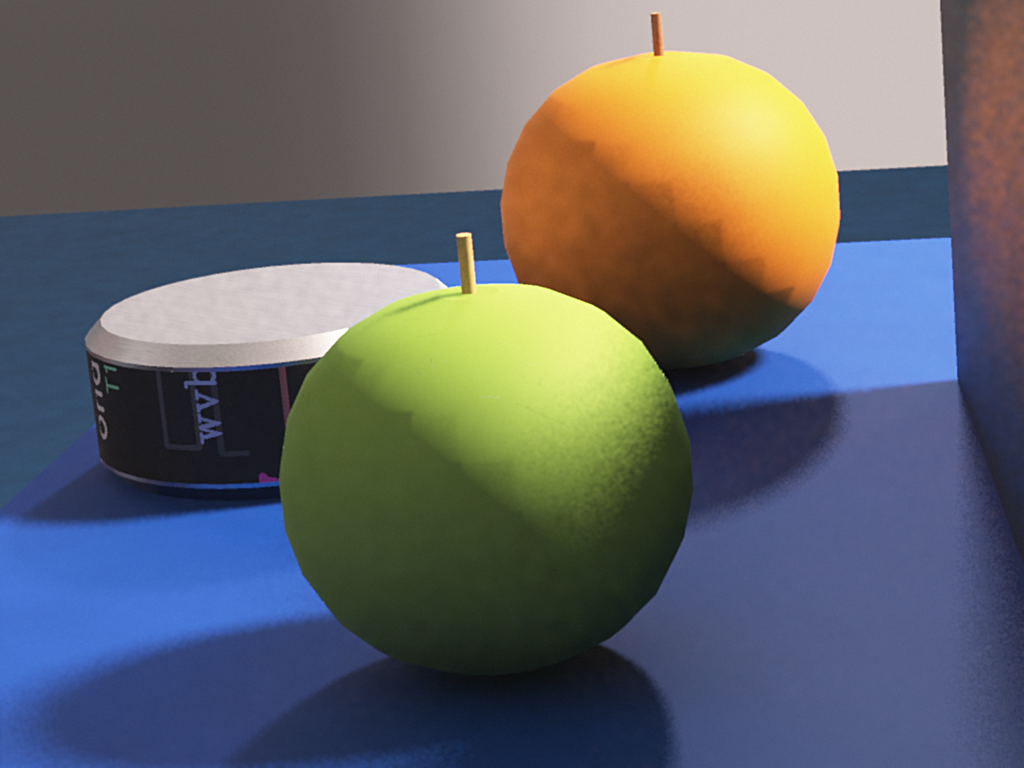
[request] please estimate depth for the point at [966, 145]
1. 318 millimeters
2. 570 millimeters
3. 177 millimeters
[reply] 2.
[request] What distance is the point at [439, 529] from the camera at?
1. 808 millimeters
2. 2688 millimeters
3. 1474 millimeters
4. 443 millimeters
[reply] 4.
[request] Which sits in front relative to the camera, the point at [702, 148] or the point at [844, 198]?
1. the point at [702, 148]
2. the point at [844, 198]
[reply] 1.
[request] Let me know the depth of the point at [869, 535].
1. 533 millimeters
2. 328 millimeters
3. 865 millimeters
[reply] 1.
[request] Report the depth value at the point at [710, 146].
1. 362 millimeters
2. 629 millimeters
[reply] 2.
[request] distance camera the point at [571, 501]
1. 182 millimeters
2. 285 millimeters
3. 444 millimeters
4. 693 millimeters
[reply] 3.
